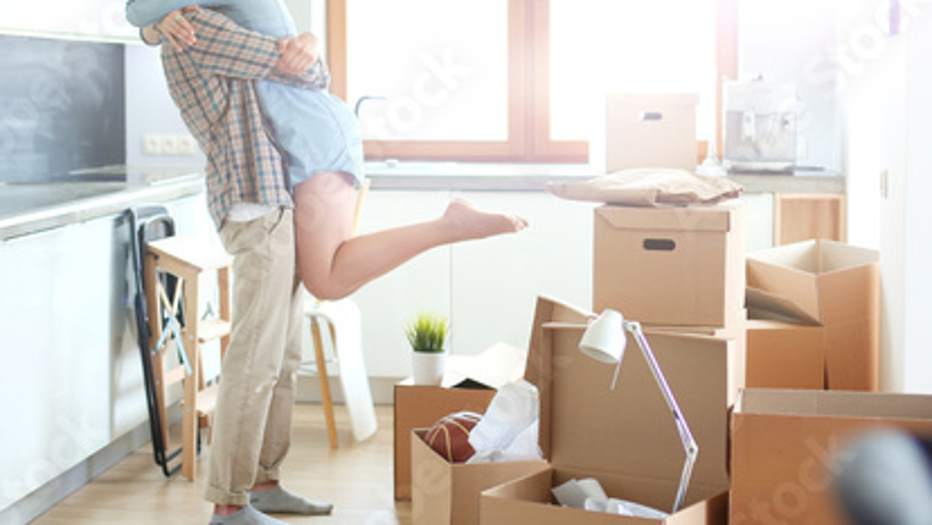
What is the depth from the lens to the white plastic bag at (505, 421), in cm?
297.9
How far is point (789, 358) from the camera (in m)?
3.44
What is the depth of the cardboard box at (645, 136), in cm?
438.7
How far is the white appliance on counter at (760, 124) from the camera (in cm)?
448.8
